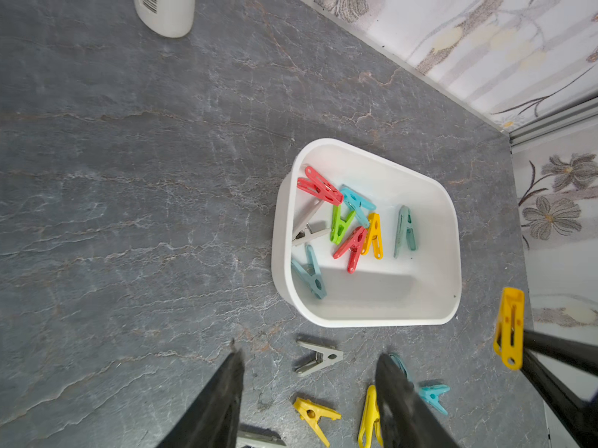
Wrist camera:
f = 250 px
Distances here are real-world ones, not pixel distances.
How far is point [576, 309] away from point [295, 112]? Roughly is fine.
~72 cm
Tell me the distance from the viewpoint to point [191, 270]. Roughly is fine.
~23 cm
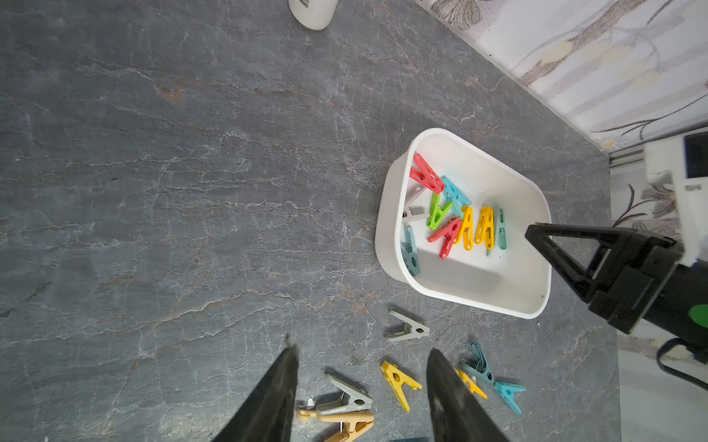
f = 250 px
How far is point [367, 199] away from point [623, 146]? Roughly is fine.
~76 cm
Tell me the distance from the viewpoint to point [623, 146]. Roughly is fine.
~63 cm
